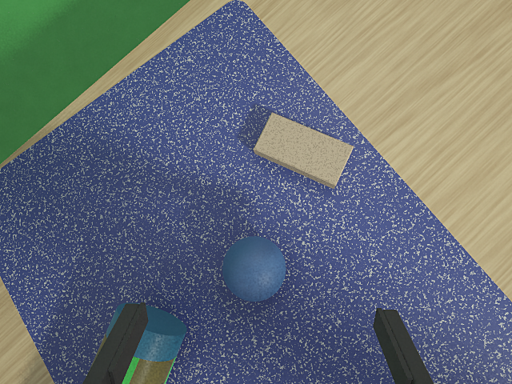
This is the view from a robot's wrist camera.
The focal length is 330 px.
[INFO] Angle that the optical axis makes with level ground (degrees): 78
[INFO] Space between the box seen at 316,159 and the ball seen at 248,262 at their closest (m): 0.05
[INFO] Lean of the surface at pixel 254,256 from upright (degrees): 67
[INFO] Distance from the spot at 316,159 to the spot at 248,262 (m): 0.08
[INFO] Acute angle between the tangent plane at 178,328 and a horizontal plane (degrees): 90
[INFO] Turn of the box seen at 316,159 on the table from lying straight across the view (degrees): 26
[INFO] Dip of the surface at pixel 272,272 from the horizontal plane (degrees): 40
